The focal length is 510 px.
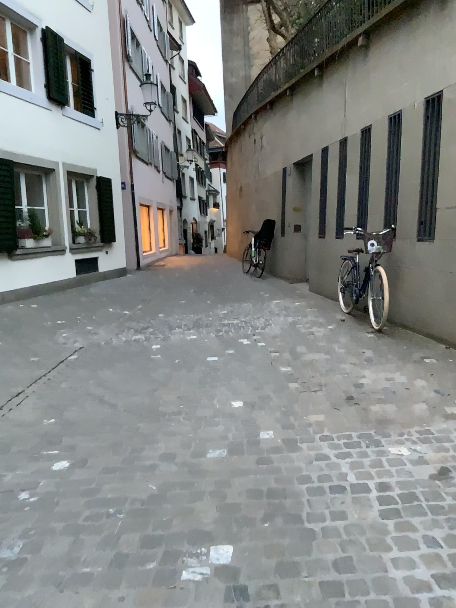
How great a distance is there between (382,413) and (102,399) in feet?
6.61

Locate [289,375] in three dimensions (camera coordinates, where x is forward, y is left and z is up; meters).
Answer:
(4.04, -0.50, -0.62)

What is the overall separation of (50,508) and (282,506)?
3.55ft

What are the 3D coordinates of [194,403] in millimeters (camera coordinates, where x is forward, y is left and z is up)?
(3576, 228, -753)

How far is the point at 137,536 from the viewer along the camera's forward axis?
82.2 inches

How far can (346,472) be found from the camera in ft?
8.08

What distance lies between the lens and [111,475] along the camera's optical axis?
263 centimetres

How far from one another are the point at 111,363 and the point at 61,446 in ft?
5.59

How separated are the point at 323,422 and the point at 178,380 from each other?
143cm

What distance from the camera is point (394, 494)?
2246 millimetres

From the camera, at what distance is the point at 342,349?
4.64 metres

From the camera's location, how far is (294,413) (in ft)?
10.7

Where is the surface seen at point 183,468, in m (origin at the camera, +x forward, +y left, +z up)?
(2.65, 0.23, -0.89)

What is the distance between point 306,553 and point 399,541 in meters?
0.36

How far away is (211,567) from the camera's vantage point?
73.9 inches

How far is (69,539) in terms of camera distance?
211cm

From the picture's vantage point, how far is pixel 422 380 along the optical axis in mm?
3676
